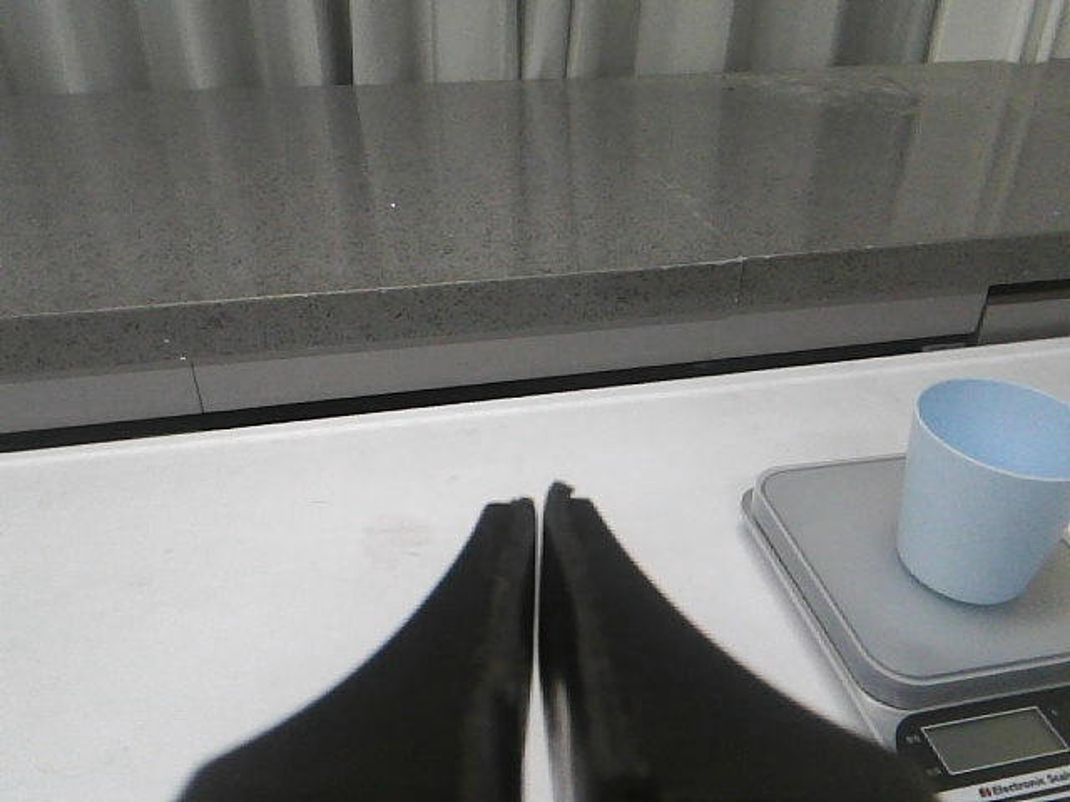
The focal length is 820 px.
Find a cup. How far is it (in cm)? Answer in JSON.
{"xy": [987, 480], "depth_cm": 33.1}
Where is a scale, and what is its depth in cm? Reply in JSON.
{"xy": [960, 685], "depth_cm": 34.8}
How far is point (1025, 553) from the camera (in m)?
0.353
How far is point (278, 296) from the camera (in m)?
0.514
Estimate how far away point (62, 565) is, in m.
0.446
